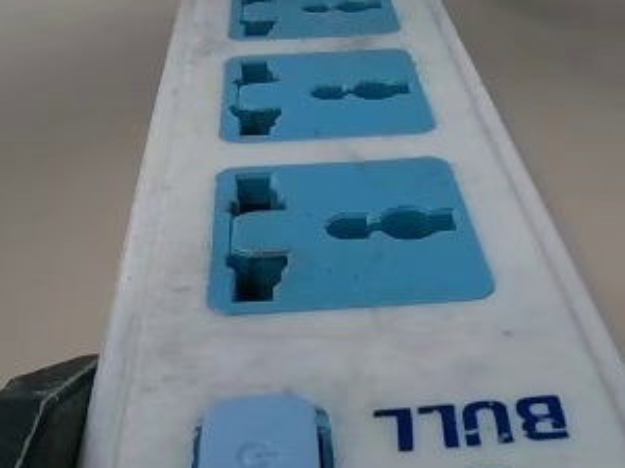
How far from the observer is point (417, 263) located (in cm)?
9.8

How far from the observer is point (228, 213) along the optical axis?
110 mm

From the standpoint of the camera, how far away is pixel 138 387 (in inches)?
3.14

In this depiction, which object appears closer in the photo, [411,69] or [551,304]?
[551,304]

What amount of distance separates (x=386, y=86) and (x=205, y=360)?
7.5 cm

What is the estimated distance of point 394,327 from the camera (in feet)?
0.28

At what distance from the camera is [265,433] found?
70 mm

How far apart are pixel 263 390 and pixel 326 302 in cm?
1.5

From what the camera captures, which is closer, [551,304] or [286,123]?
[551,304]

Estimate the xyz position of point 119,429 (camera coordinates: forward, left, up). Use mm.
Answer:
(75, 18, -18)

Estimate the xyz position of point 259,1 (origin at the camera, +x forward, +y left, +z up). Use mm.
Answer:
(186, 12, 51)

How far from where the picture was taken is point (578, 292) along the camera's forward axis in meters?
0.09

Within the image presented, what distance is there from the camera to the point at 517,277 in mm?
95

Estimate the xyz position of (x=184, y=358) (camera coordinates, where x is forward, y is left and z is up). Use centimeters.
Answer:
(8.3, 1.3, -1.3)

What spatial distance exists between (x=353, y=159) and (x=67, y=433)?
0.06 m

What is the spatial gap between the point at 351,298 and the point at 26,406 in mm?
36

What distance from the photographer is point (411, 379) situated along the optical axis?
7.9 cm

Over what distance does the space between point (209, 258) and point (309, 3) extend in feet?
0.31

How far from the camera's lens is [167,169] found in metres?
0.12

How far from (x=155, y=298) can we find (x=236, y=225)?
0.02m
